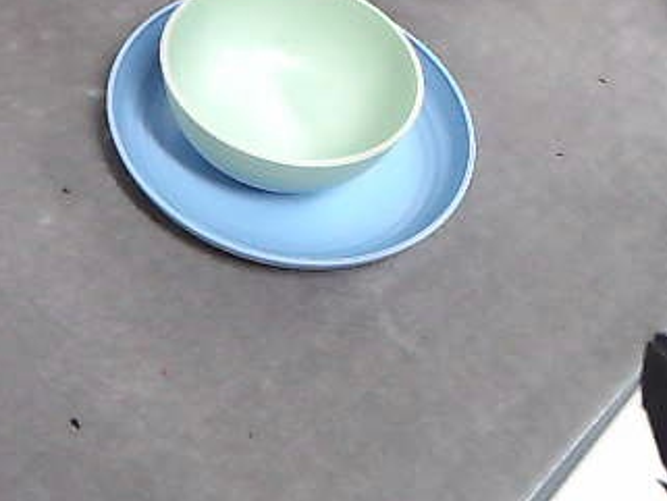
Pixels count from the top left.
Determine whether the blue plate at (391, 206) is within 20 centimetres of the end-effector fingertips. Nope
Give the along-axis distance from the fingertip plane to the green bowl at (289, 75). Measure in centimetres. 42.2 centimetres
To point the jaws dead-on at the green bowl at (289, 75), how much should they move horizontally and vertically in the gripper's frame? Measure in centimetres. Left: 0.6 centimetres, down: 8.6 centimetres
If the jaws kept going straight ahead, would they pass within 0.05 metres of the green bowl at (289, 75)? Nope
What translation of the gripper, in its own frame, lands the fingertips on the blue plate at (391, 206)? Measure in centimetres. Right: 4.8 centimetres, down: 13.6 centimetres, forward: 35.0 centimetres
